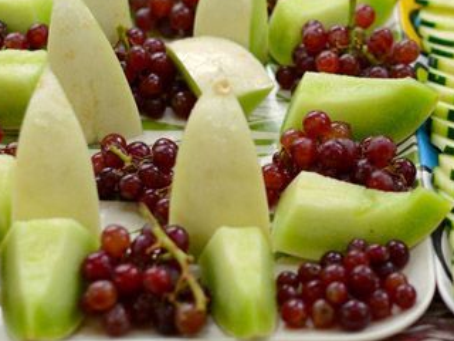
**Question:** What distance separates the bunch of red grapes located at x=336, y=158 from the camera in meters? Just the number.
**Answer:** 1.31

